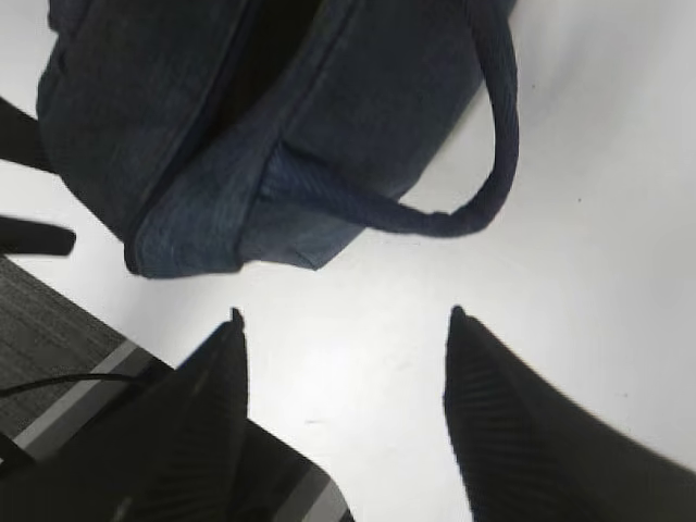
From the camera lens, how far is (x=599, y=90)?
1.080 feet

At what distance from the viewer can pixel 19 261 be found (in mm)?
393

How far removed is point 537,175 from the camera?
1.100 ft

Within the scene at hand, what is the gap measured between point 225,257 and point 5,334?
1.248m

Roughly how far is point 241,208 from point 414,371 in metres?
0.207

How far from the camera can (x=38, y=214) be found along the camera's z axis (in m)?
0.392

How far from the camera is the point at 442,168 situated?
1.134ft

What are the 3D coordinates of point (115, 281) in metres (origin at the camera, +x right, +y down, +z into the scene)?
(-0.167, 0.029, 0.383)

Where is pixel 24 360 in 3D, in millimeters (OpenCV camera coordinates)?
(-722, 265, 1191)

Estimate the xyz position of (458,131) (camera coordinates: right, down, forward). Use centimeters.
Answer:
(6.9, -7.1, 34.4)

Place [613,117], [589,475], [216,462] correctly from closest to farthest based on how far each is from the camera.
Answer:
[589,475], [216,462], [613,117]

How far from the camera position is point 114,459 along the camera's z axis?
69 mm

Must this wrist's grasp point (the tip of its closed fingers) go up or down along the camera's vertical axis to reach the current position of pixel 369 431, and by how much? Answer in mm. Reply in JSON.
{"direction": "down", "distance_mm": 100}

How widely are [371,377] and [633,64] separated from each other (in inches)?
10.00

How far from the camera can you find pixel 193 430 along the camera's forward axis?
8.2cm

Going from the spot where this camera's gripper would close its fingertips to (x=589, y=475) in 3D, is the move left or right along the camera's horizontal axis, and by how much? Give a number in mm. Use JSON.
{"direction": "right", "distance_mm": 30}

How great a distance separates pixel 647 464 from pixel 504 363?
0.030 meters

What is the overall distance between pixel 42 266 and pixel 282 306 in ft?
0.590

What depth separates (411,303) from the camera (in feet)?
1.145

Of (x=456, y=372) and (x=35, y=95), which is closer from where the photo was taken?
(x=456, y=372)

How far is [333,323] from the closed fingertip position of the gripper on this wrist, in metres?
0.239

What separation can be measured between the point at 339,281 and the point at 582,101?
18.9 centimetres

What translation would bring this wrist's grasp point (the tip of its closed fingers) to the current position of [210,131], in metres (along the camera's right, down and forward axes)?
(-0.050, -0.065, 0.073)

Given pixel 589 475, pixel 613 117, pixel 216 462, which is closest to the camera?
pixel 589 475

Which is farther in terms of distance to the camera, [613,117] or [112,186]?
[613,117]

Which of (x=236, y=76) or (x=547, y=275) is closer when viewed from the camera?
(x=236, y=76)

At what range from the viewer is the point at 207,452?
90 mm
